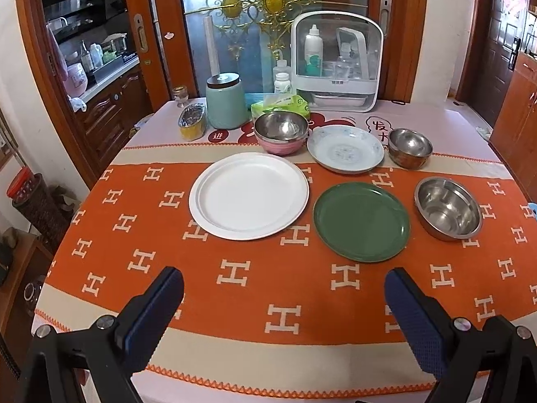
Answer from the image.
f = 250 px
Say the depth of the green tissue pack @ column 281, row 106. Measure in centimeters. Digits only. 62.2
Before I pick it up, is the pink-sided steel bowl @ column 281, row 133 wider than 20cm? No.
Say the depth of the patterned white plate @ column 345, row 148. Measure in centimeters. Digits only. 58.0
which is deeper the pink-sided steel bowl @ column 281, row 133 or the large steel bowl @ column 448, row 207 pink-sided steel bowl
Can you tell me which is farther away, the small tin @ column 192, row 121 or the small steel bowl @ column 410, row 148? small tin
Now find how far the green plate @ column 362, row 221 is from the green tissue pack @ column 281, row 106. Measure in centimeters. Digits only. 36.7
Could you figure out which of the green plate @ column 362, row 221 and the mint canister @ column 226, row 100 is farther away? mint canister
